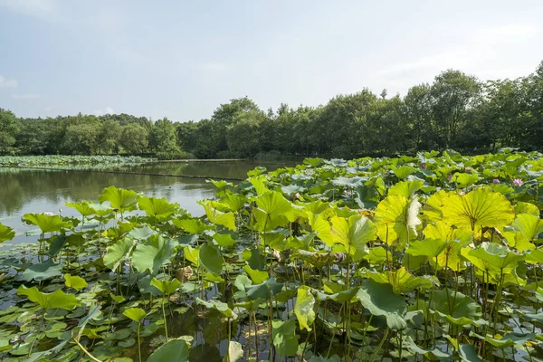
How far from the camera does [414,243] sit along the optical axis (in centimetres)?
99

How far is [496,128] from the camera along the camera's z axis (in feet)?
59.8

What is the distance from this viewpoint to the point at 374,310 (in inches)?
35.6

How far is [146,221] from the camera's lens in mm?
2809

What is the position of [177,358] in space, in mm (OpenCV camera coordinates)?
(-261, 495, 875)

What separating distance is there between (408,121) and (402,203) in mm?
23394

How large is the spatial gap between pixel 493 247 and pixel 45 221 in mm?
2413

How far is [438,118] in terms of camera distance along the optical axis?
21.4 meters

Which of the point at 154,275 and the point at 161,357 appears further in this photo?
the point at 154,275

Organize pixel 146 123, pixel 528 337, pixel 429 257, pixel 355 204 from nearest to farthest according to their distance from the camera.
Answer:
pixel 528 337 < pixel 429 257 < pixel 355 204 < pixel 146 123

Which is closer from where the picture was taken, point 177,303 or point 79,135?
point 177,303

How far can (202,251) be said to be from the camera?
1435 millimetres

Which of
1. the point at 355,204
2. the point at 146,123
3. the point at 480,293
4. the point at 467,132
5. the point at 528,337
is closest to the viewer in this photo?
the point at 528,337

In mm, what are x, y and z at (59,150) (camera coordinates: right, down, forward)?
(-26651, -3807, 39469)

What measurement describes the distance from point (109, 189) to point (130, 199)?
6.8 inches

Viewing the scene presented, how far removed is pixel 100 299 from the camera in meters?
2.06

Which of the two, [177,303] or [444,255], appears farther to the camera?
[177,303]

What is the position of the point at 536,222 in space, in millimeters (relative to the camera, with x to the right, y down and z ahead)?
(1000, 156, 1188)

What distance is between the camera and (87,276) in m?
2.50

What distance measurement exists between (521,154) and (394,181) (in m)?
3.34

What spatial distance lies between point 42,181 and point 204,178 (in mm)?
6182

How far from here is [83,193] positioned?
844 cm

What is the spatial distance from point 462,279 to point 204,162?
27405mm
